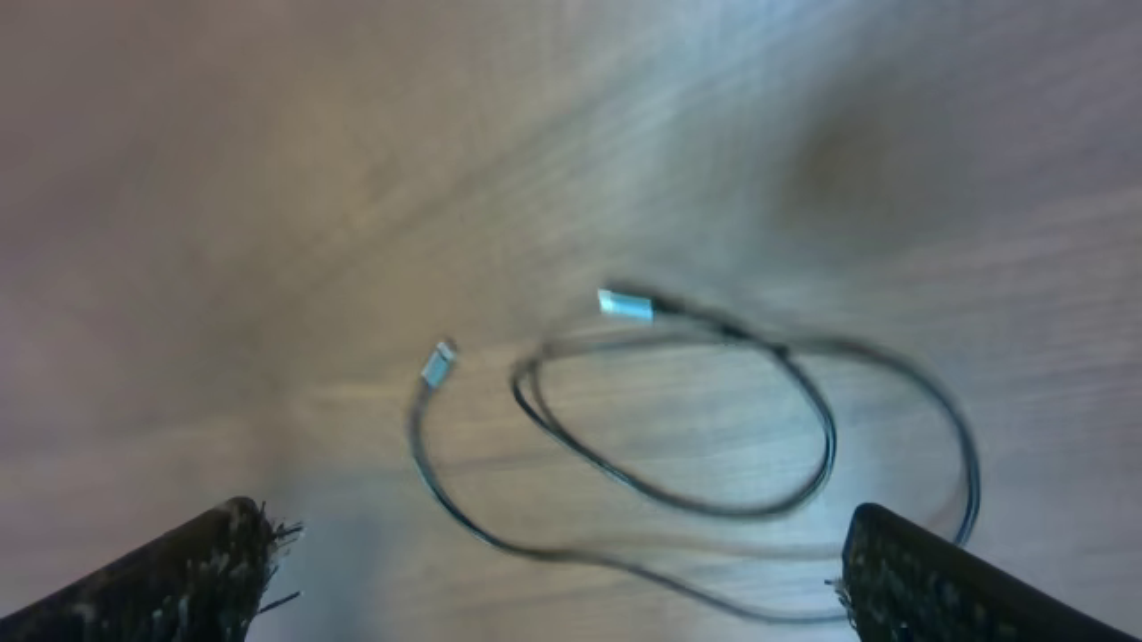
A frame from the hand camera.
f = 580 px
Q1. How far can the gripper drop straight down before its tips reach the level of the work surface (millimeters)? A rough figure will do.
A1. The tips are 220 millimeters up.

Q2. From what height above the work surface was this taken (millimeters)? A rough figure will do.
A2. It's 289 millimeters up.

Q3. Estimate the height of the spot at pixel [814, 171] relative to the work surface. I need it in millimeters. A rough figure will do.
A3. Its height is 0 millimeters.

